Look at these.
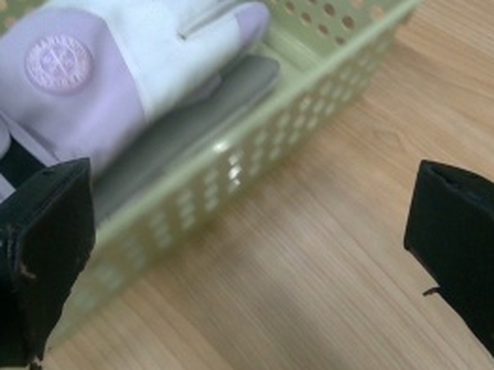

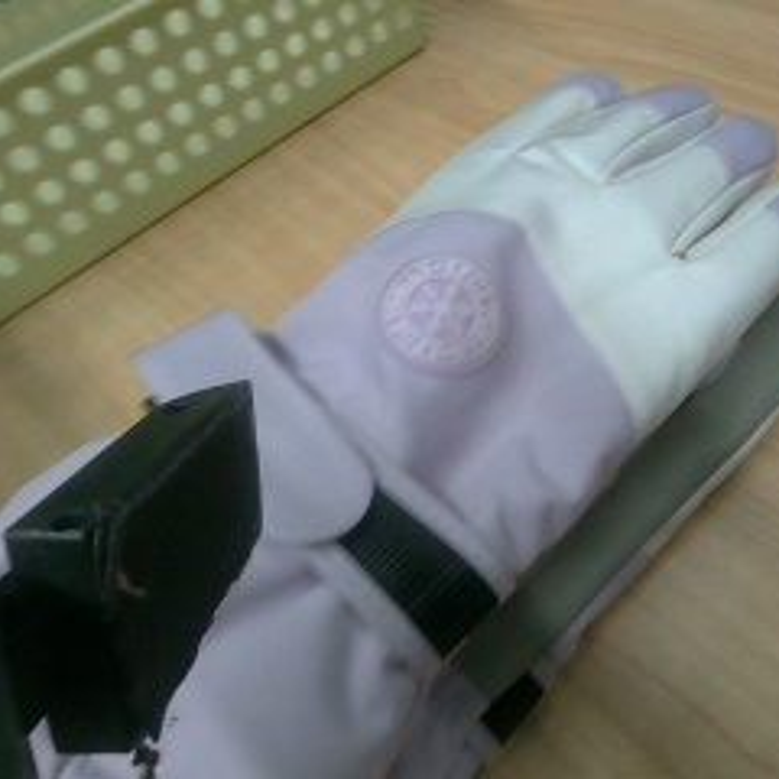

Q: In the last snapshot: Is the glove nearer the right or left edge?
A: right
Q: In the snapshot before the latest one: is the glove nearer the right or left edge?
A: left
